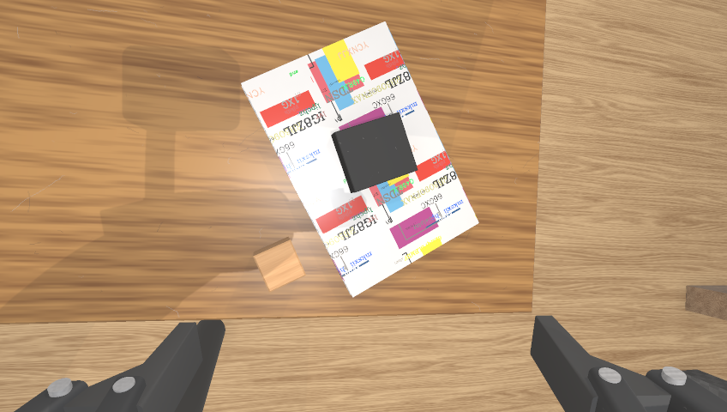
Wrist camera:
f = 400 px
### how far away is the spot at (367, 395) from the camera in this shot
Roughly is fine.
139 centimeters

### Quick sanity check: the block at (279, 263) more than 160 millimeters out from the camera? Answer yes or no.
Yes

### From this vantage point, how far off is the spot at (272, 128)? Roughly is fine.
40 centimeters

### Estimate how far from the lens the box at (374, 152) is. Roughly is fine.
40 centimeters

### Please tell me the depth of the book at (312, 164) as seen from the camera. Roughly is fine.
41 centimeters

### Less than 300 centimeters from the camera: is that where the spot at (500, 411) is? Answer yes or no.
Yes

